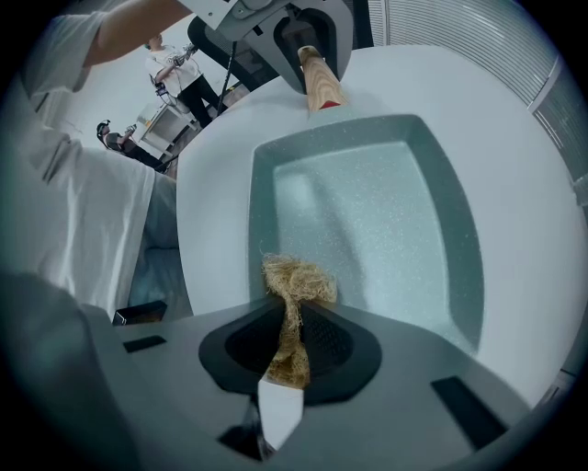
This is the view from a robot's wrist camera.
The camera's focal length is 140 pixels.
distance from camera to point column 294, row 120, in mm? 149 mm
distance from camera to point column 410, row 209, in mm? 93 mm
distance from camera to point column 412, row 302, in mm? 82 mm
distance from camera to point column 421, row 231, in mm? 88 mm
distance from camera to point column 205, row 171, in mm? 190 mm
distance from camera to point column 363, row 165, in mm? 110 mm
